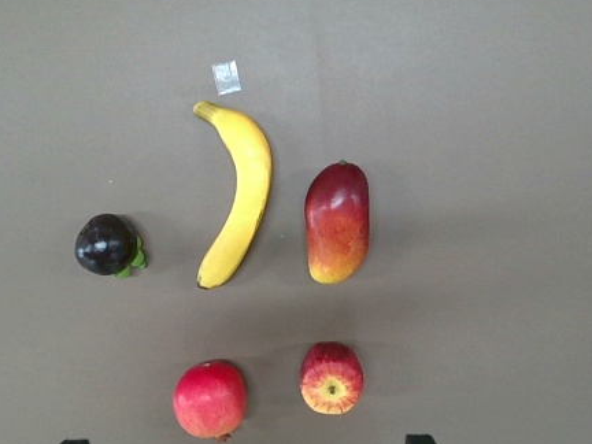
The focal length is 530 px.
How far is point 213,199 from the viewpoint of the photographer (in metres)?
0.56

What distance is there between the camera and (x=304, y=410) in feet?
1.97

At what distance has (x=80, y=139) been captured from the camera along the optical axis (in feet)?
1.82

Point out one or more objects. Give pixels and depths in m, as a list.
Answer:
- apple (332, 378): 0.536 m
- banana (241, 196): 0.525 m

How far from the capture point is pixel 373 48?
52.8 cm

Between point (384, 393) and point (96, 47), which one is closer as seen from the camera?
point (96, 47)

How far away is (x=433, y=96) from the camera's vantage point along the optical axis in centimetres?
53.4

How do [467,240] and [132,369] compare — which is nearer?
[467,240]

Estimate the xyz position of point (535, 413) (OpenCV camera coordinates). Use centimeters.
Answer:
(27.0, 21.6, 59.3)

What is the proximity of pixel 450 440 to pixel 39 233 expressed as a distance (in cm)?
51.9

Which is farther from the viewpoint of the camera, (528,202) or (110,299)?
(110,299)

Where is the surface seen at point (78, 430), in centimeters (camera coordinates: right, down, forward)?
(-26.1, 25.1, 61.8)

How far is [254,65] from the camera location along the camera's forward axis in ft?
1.75

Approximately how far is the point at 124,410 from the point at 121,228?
0.767ft

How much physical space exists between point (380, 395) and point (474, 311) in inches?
5.55

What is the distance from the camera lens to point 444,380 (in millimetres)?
588

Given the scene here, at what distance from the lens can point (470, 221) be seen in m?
0.56

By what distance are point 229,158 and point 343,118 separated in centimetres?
12.3
